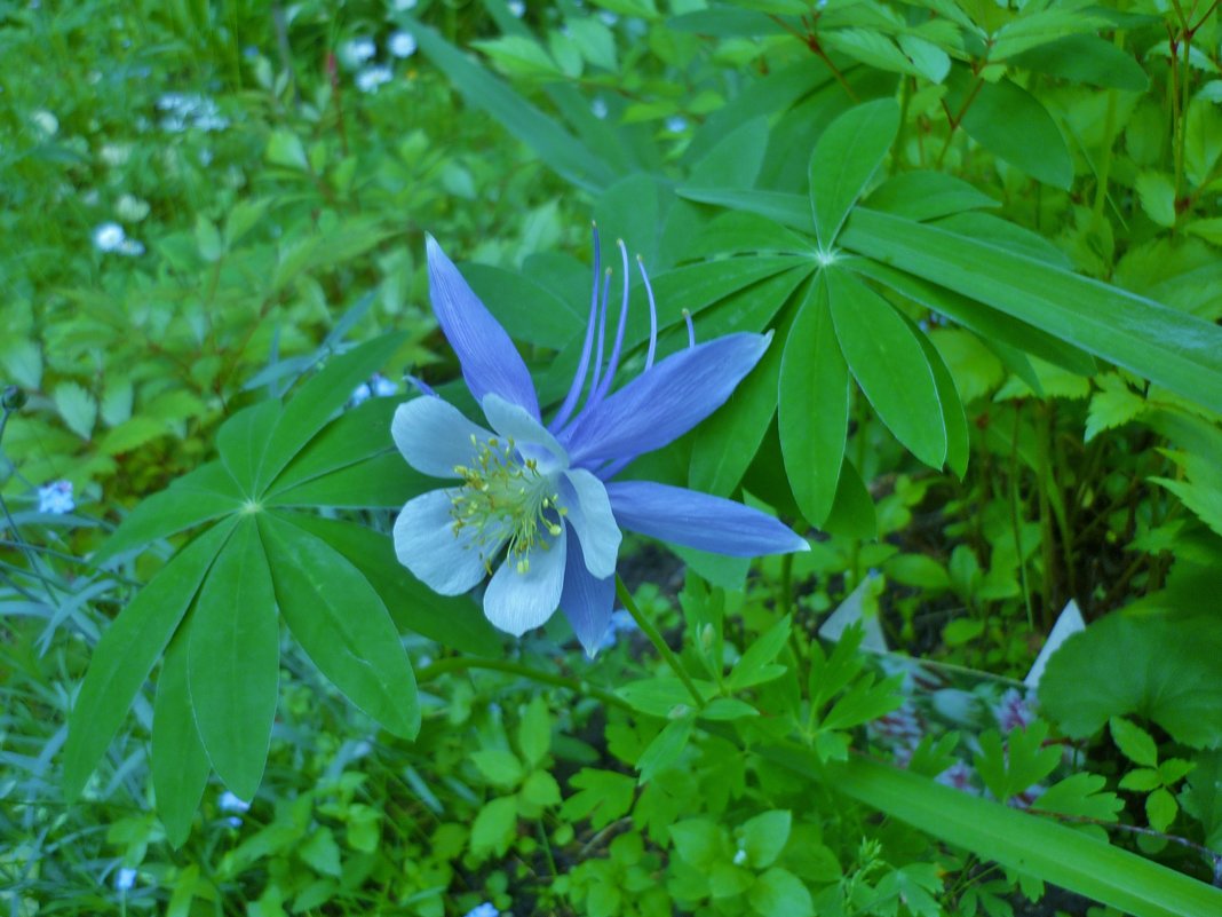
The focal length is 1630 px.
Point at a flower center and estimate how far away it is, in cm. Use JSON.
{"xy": [505, 504], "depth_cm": 30.0}
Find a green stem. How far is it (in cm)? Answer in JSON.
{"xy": [516, 670], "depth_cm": 35.3}
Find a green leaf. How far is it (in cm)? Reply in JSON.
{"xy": [132, 655], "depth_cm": 31.4}
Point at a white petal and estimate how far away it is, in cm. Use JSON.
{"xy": [526, 590], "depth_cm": 29.6}
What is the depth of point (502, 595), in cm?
29.6
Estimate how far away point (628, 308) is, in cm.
31.9
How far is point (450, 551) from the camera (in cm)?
30.2
